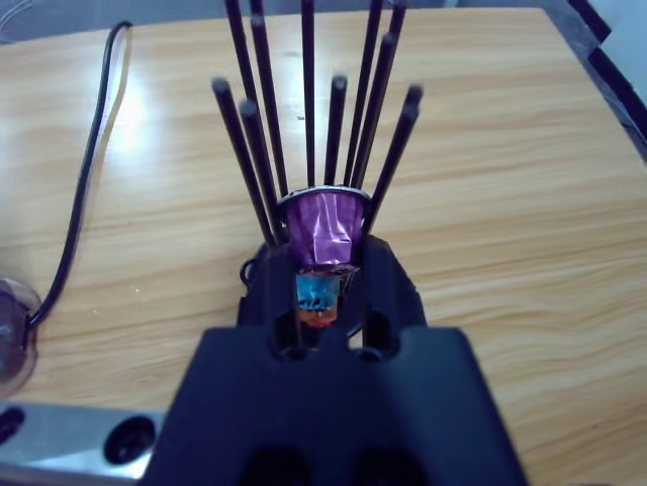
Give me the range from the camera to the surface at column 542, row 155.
32.3 centimetres.
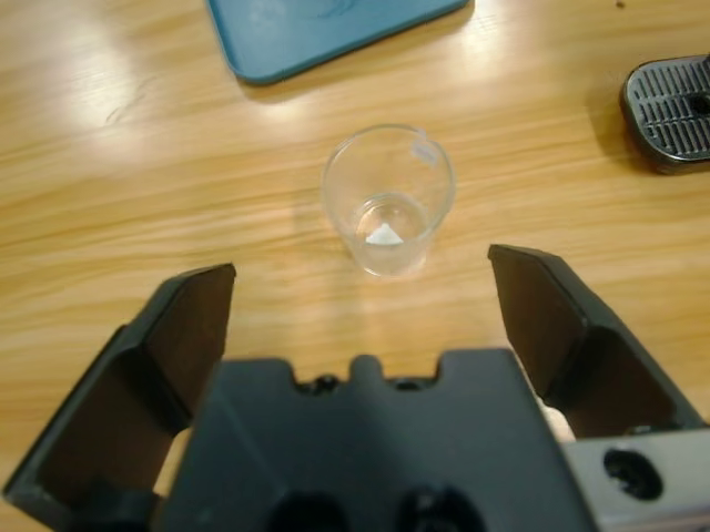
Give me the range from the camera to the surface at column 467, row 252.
24.5 centimetres.
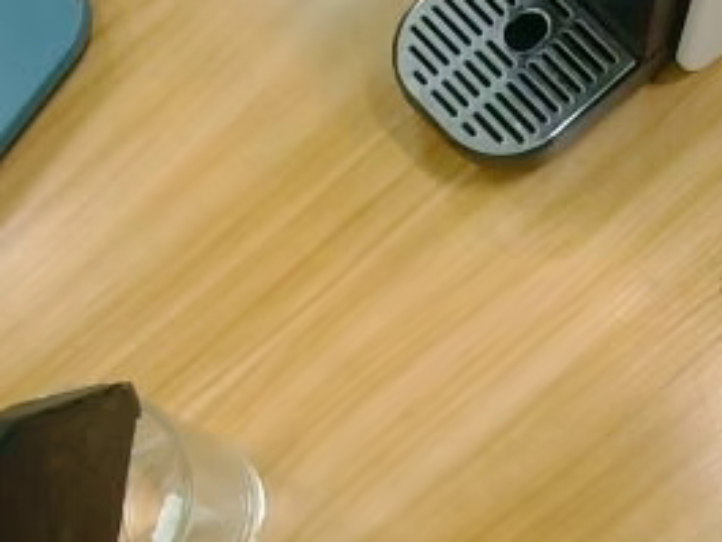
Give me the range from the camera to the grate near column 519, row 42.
34.5 centimetres.
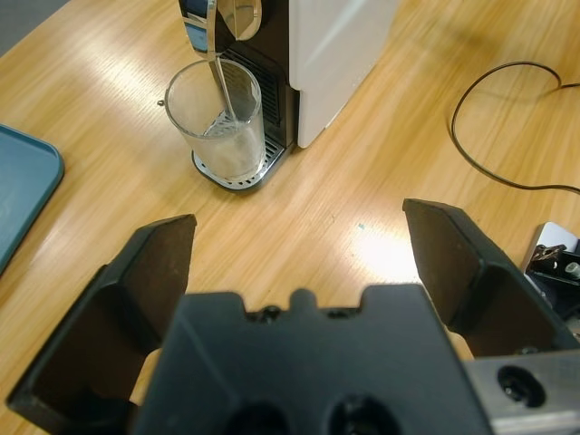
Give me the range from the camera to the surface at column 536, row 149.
33.2 centimetres.
